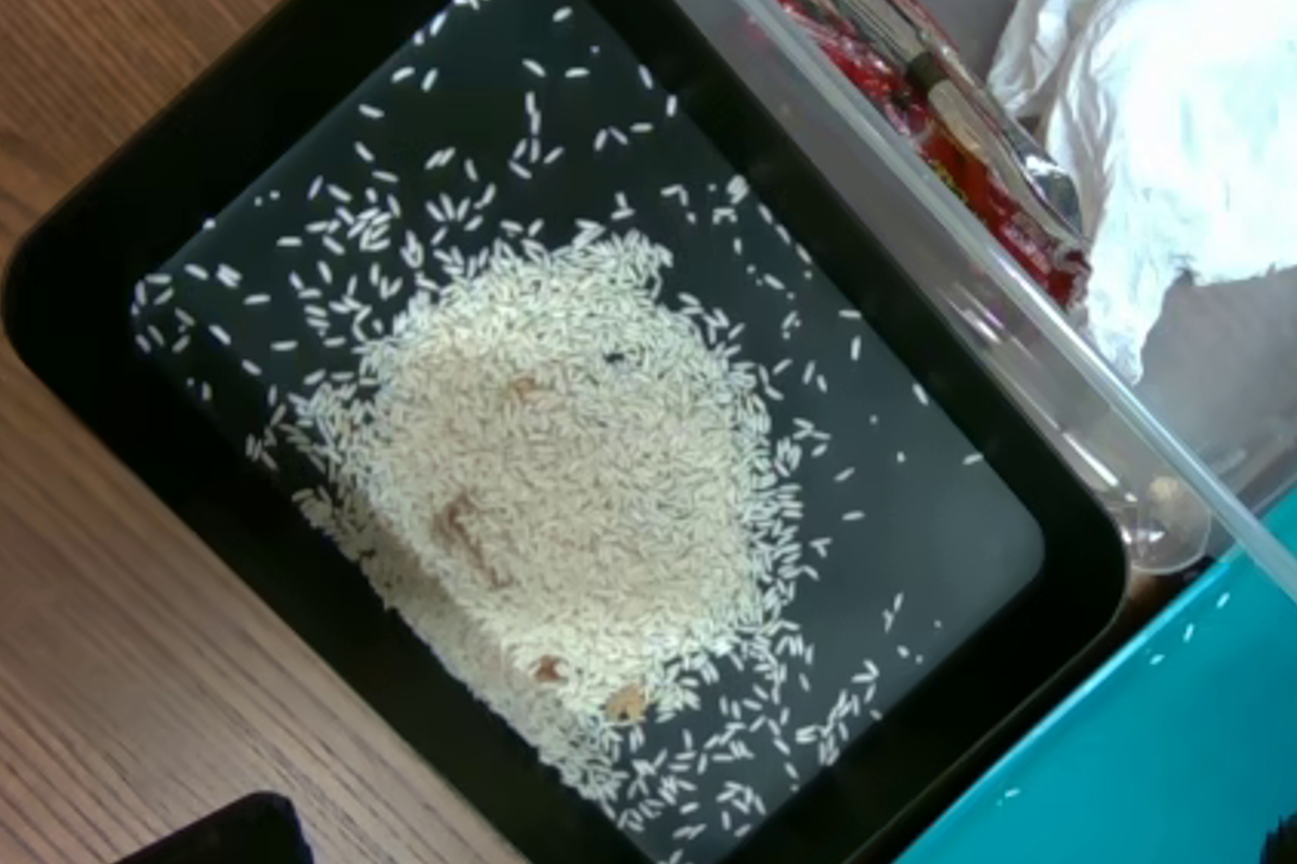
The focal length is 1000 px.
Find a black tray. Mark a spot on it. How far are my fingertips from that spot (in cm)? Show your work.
Where the fingertips would meet: pixel (781, 851), depth: about 9.5 cm
Black tray: pixel (189, 167), depth: about 27.4 cm
Ahead = object depth - fingertip depth = 27.4 - 9.5 = 17.9 cm
Right of the fingertips: about -16.6 cm
Down from the fingertips: about -12.5 cm
Total distance = sqrt(ahead^2 + right^2 + down^2) = sqrt(17.9^2 + (-16.6)^2 + (-12.5)^2) = 27.4 cm
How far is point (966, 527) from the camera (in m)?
0.32
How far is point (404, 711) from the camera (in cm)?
29.7
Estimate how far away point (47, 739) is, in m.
0.30
